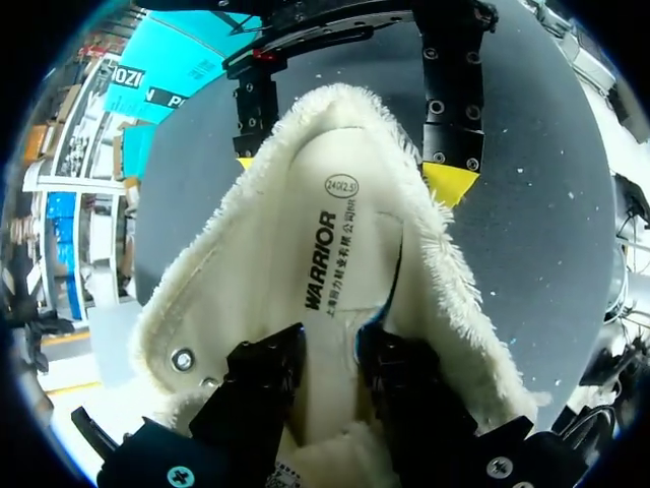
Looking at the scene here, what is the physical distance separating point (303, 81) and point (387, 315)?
0.580 feet

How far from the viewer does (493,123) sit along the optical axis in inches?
3.24

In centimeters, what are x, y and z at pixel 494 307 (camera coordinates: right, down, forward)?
(8.8, 3.1, 8.8)

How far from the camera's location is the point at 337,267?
0.103 m

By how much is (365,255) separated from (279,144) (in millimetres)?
63

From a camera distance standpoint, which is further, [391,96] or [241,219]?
[391,96]

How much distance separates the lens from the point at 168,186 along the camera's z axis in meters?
0.225

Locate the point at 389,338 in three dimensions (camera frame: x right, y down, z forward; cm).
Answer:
(2.5, 3.7, 8.3)

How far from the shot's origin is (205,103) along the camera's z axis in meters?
0.192

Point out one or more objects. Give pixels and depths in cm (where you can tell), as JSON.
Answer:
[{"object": "shoe", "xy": [253, 253]}, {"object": "printed insole", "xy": [335, 245], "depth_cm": 10.2}]

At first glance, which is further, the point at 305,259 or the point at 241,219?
the point at 305,259

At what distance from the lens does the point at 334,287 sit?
104mm

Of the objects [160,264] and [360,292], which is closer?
[360,292]

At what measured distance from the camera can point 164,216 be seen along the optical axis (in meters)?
0.230

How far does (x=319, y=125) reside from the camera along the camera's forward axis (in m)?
0.088

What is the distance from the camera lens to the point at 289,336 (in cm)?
9.2

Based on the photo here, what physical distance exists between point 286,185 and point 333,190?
0.023 meters

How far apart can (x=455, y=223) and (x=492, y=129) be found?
6.5 cm
